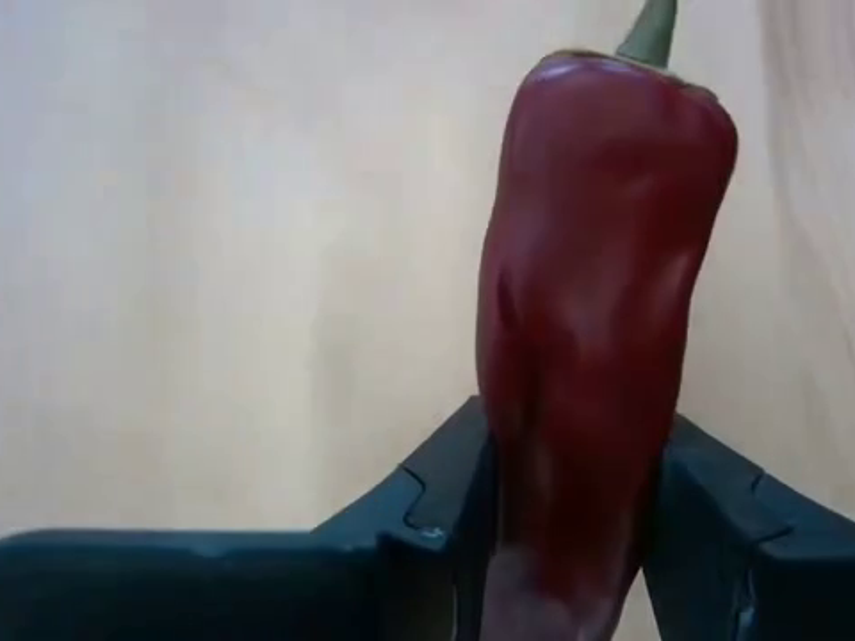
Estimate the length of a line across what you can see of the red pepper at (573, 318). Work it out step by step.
Real size ~ 3.0 cm
Endpoints: (480, 300), (685, 341)
Apparent size = sqrt((685 - 480)**2 + (341 - 300)**2) = 209 px
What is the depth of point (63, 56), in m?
0.184
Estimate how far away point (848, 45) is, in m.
0.187
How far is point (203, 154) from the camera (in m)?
0.181
